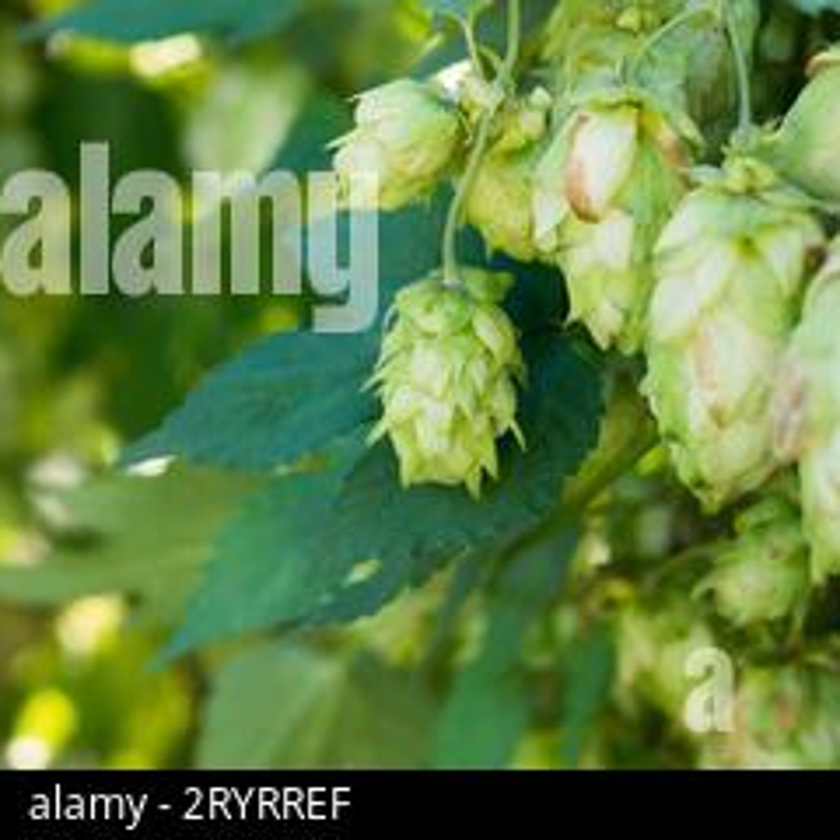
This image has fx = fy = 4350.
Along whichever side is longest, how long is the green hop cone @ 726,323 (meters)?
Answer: Best guess, 0.040 m.
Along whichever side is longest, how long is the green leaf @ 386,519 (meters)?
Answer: Best guess, 0.062 m.
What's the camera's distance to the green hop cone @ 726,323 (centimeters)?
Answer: 49.3 cm, roughly.
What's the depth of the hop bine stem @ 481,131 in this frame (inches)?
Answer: Around 21.0 in.
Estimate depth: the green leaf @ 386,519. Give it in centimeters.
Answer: Approximately 54.3 cm.
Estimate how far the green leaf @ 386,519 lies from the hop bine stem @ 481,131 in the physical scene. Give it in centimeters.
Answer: That's roughly 5.0 cm.
